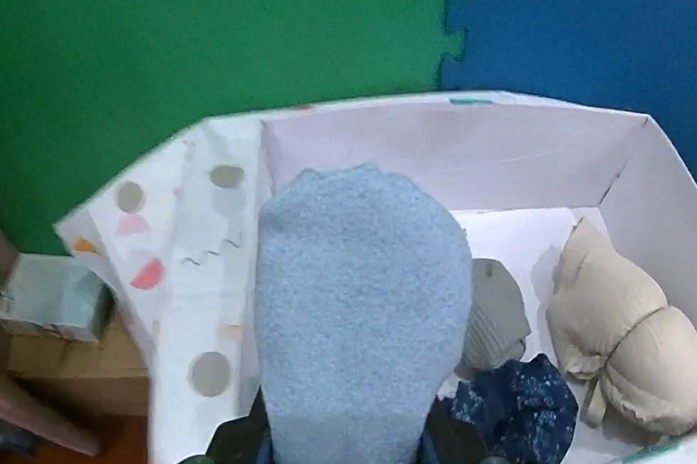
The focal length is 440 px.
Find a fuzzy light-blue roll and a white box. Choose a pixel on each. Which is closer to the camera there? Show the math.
Fuzzy light-blue roll: at (359, 316), depth ~ 8.8 cm
White box: at (678, 195), depth ~ 24.3 cm
Comparison: 8.8 < 24.3
Answer: fuzzy light-blue roll
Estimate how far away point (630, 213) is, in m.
0.31
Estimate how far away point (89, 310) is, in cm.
53.3
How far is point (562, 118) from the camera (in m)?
0.27
